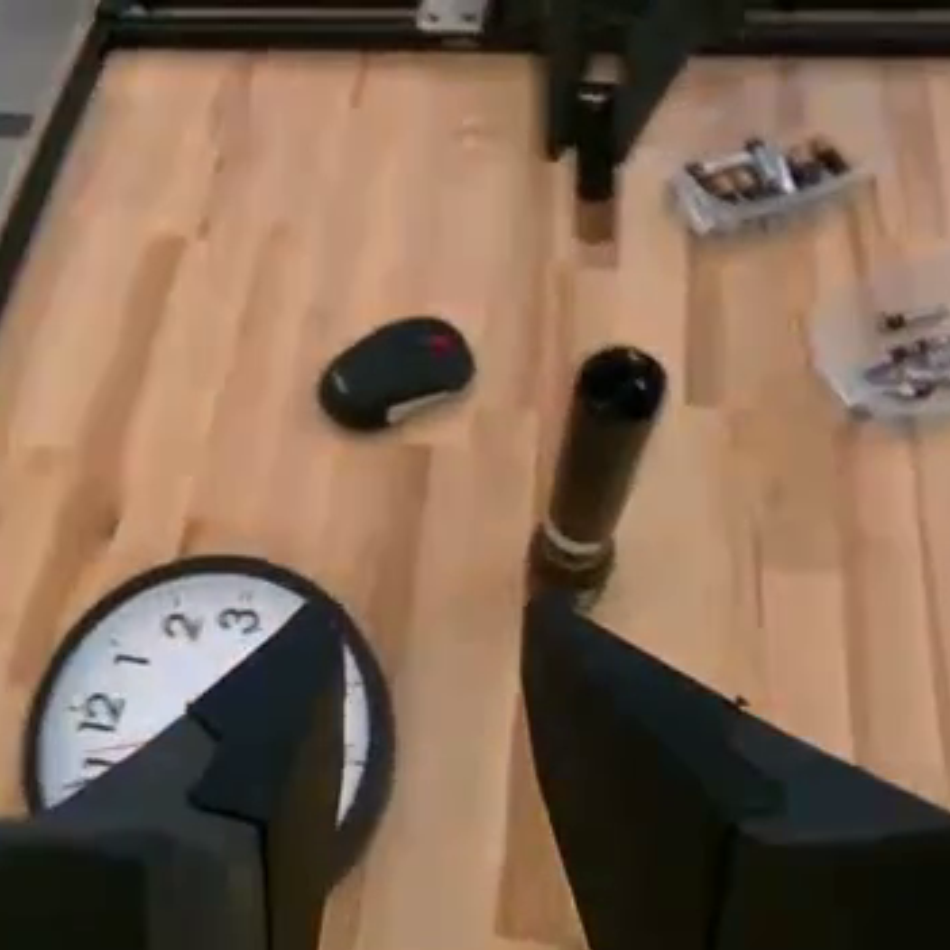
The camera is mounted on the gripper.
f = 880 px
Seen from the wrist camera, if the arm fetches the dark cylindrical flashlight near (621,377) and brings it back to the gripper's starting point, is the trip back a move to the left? yes
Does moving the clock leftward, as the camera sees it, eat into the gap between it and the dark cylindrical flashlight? no
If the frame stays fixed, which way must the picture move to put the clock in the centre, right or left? right
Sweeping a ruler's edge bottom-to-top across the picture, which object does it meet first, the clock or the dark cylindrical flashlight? the clock
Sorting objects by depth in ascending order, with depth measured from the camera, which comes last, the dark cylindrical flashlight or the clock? the clock
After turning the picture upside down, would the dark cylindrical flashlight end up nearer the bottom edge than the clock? yes
